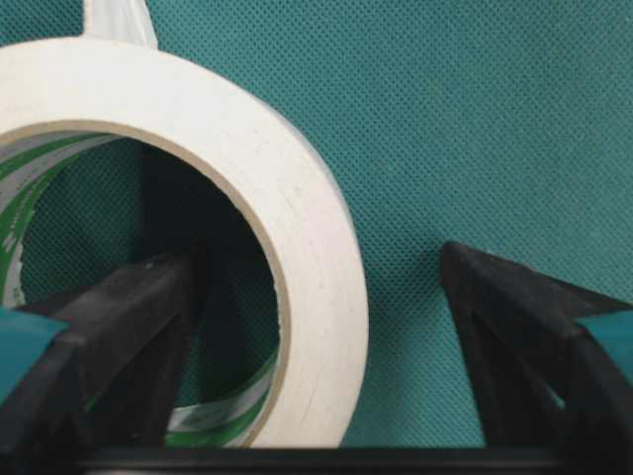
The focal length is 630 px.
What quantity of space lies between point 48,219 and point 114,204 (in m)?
0.02

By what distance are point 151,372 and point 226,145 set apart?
0.05m

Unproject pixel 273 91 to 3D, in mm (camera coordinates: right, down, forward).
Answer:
(-8, -37, 166)

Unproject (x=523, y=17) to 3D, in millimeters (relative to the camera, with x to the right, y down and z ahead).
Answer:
(57, -56, 163)

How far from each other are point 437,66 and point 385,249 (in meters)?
0.05

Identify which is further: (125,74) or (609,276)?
(609,276)

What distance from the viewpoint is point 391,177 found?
16.7cm

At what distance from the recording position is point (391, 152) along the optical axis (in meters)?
0.17

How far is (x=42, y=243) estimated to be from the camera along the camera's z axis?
0.558 feet

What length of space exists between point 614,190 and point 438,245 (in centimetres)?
4.9

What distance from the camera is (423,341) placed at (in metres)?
0.17

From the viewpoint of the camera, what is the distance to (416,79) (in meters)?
0.17

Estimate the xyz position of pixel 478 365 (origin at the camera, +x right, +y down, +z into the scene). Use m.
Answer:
(0.038, 0.029, 0.139)

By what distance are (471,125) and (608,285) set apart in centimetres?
5.7

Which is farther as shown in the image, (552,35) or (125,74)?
(552,35)

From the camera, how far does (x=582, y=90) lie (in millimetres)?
164

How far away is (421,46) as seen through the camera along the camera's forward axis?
0.539ft

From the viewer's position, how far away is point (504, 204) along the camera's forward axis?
6.58 inches

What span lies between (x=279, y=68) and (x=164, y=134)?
59 millimetres

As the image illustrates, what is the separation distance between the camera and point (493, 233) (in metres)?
0.17

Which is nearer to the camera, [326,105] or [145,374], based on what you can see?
[145,374]
